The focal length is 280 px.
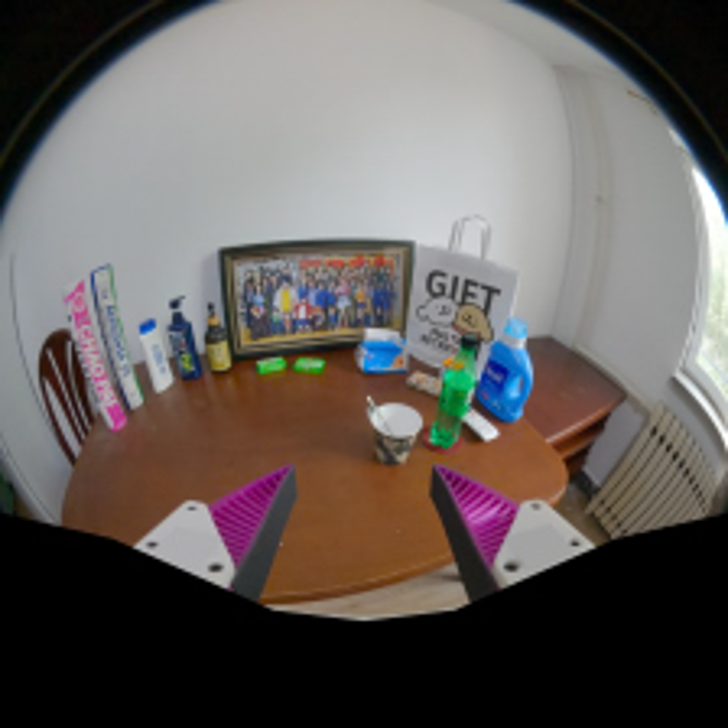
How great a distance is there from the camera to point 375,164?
753mm

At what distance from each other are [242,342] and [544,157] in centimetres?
155.6

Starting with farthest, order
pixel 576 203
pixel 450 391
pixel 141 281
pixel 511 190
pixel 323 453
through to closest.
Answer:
pixel 576 203, pixel 511 190, pixel 141 281, pixel 323 453, pixel 450 391

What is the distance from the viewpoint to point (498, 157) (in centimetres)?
82.8

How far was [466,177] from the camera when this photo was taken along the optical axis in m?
0.848

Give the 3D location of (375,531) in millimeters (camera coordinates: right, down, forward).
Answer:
(17, 272, 402)

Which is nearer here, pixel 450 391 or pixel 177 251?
pixel 450 391

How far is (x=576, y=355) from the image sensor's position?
115.4 cm

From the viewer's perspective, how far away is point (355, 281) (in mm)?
883

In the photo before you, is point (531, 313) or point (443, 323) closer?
point (443, 323)

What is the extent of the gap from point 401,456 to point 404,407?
9.5cm

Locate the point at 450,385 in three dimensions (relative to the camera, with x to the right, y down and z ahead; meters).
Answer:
(0.154, 0.040, 0.496)

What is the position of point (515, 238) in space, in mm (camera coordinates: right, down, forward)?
(663, -547, 1037)

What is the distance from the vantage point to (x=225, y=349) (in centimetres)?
75.2

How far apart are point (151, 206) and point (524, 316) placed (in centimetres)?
164.9

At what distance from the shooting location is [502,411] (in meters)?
0.642

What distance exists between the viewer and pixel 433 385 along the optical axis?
2.460 feet

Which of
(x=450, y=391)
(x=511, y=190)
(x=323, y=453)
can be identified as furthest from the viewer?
(x=511, y=190)

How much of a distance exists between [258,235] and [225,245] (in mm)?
107

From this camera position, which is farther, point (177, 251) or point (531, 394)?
point (531, 394)

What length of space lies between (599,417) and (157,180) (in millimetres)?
1743

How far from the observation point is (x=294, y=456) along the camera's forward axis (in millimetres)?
538

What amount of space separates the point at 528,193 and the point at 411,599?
1809 millimetres
